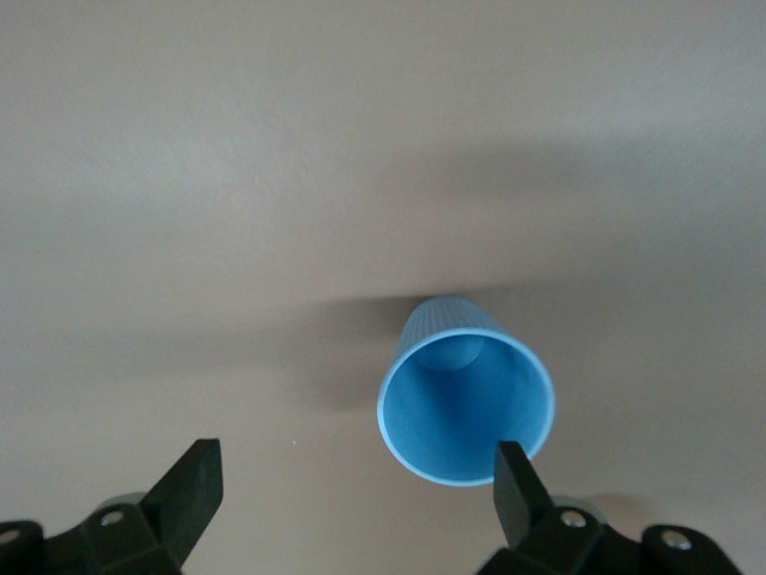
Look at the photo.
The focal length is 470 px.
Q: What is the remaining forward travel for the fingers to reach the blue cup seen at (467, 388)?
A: 132 millimeters.
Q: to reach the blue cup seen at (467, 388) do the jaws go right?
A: Yes.
